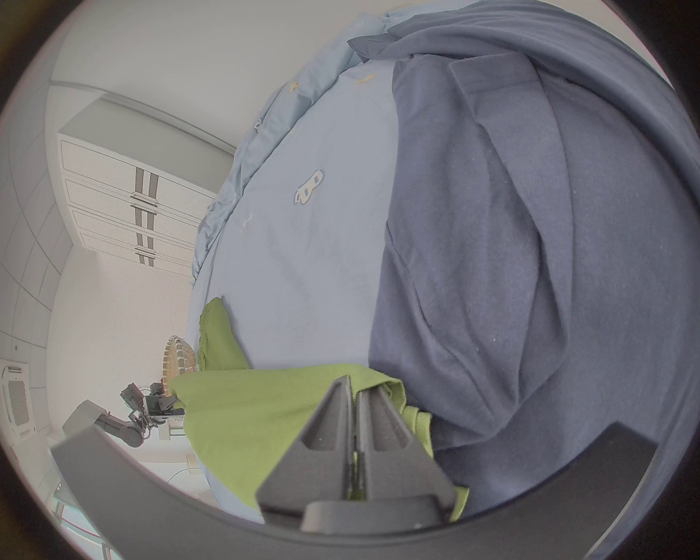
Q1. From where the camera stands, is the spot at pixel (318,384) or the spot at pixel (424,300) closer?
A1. the spot at pixel (424,300)

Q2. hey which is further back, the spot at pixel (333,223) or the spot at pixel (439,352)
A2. the spot at pixel (333,223)

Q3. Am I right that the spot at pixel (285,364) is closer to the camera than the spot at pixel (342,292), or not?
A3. no

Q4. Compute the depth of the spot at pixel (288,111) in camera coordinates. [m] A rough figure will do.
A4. 0.35 m

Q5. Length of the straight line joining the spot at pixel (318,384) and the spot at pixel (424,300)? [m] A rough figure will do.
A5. 0.08 m

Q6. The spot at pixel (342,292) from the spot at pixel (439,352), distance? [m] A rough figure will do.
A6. 0.07 m

